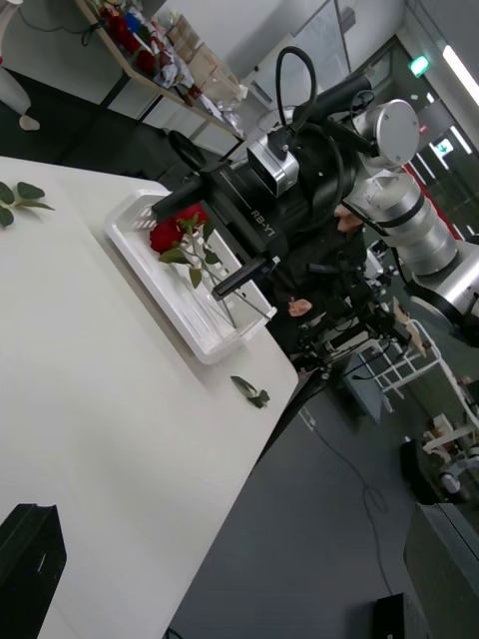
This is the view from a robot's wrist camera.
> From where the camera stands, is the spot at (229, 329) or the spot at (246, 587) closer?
the spot at (229, 329)
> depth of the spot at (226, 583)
~153.2 cm
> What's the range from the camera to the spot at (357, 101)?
~38.8 cm
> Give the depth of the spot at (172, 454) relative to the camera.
~61.3 cm
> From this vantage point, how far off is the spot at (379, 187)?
~43.0 cm
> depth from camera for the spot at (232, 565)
~160.2 cm
